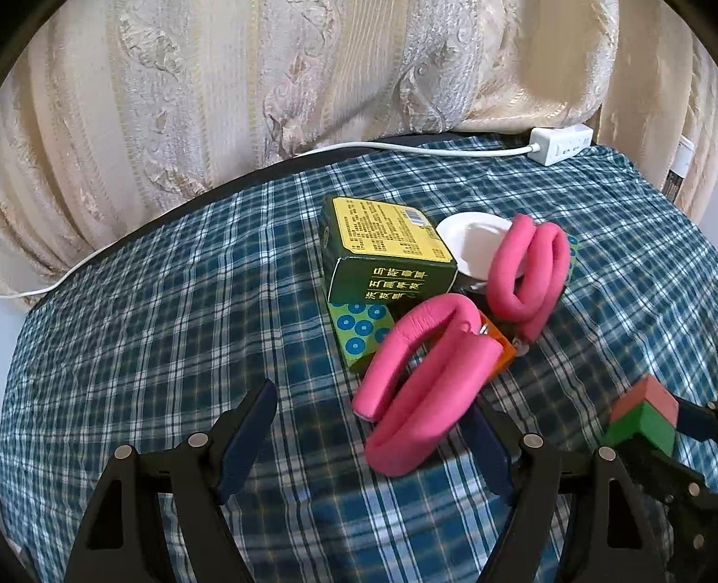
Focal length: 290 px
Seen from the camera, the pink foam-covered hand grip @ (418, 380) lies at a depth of 0.105 metres.
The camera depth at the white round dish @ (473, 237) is 0.173 metres.
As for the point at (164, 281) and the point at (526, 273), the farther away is the point at (164, 281).
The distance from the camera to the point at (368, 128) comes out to 0.320 metres.
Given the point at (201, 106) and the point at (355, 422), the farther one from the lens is the point at (201, 106).
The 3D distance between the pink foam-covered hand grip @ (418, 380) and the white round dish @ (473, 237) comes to 0.111 metres.
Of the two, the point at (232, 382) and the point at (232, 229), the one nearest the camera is the point at (232, 382).
